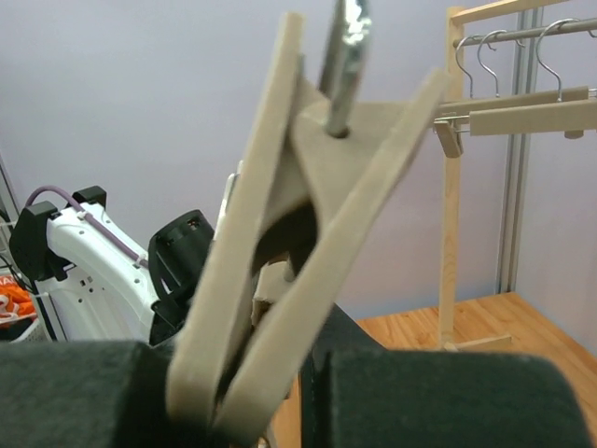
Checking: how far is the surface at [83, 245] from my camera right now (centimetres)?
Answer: Close to 44.0 centimetres.
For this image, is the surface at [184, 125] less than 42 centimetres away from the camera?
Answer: no
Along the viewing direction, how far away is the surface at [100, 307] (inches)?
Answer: It's 20.6 inches away.
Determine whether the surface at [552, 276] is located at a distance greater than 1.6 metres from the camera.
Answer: no
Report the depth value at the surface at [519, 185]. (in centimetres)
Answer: 85.6 centimetres, roughly.
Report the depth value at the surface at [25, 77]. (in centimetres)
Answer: It's 68.8 centimetres away.
